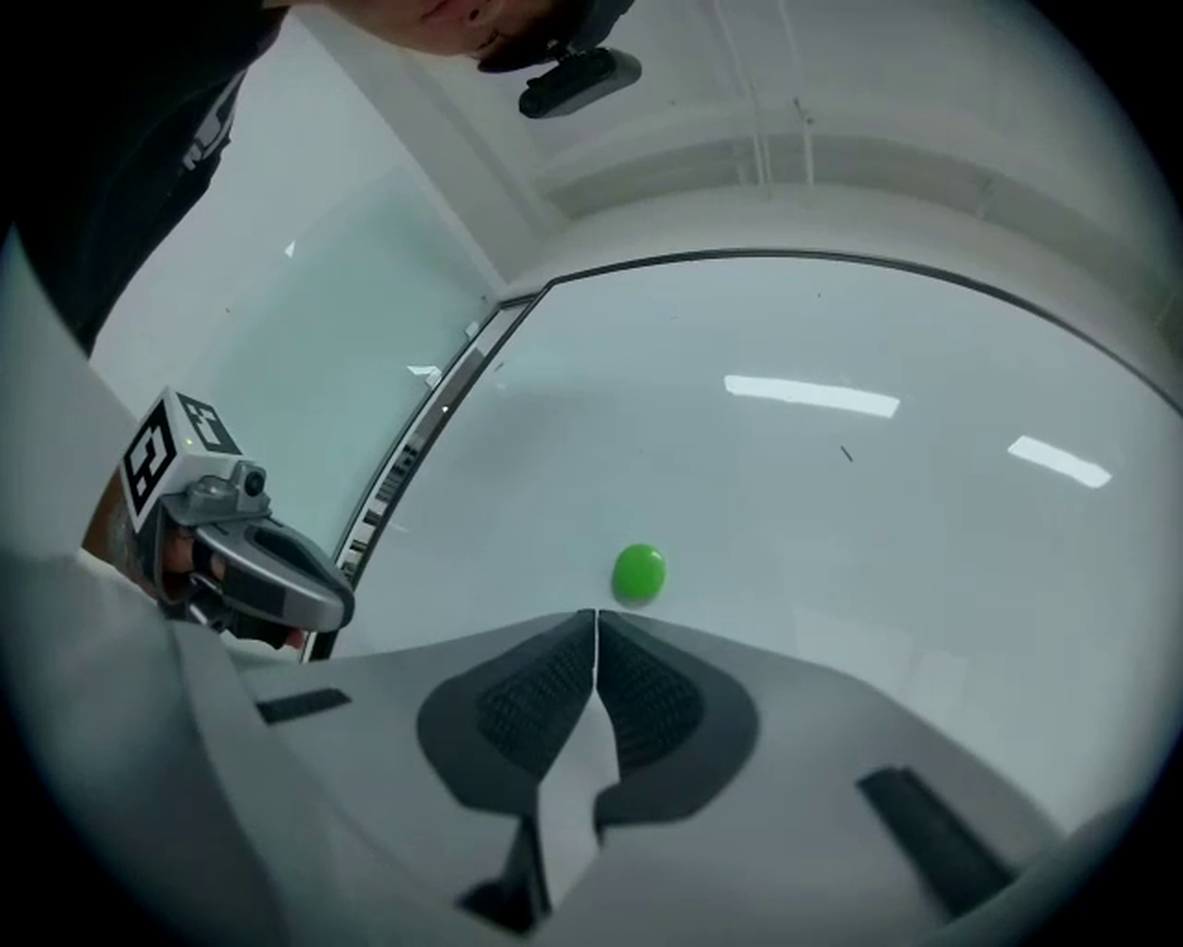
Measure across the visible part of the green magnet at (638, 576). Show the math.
True size ≈ 3.3 cm
Endpoints: (612, 576), (668, 576)
Apparent size = 668 - 612 = 56 px
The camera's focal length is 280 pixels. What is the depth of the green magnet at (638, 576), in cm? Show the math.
Depth = focal length * true size / apparent size = 280 * 3.3 / 56 = 16.5 cm
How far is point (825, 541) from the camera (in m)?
0.12
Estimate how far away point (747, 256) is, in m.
0.25
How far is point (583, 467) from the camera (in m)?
0.22
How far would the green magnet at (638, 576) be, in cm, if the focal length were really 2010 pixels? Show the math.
Depth = focal length * true size / apparent size = 2010 * 3.3 / 56 = 118.4 cm
